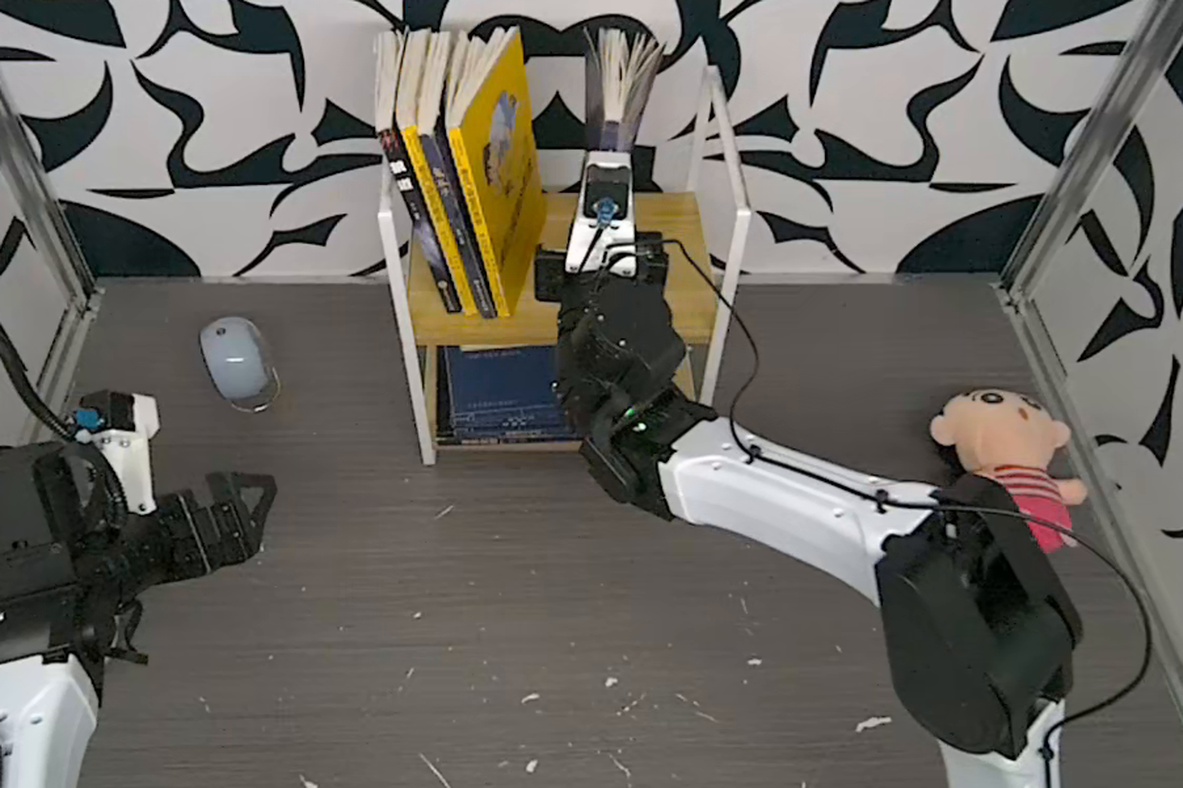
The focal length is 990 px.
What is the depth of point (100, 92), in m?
1.077
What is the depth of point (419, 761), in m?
0.872
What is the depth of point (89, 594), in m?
0.597
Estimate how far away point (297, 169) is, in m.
1.163
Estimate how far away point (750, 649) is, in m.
0.943
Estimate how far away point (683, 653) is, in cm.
93.5
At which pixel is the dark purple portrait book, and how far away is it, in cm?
(436, 139), 77.4 cm
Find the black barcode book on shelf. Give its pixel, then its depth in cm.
(398, 148), 78.2 cm
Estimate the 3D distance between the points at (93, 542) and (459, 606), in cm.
39.3
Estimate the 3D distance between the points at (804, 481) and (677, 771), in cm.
37.8
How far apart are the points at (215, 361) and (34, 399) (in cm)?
37.6
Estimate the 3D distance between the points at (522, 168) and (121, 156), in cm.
52.1
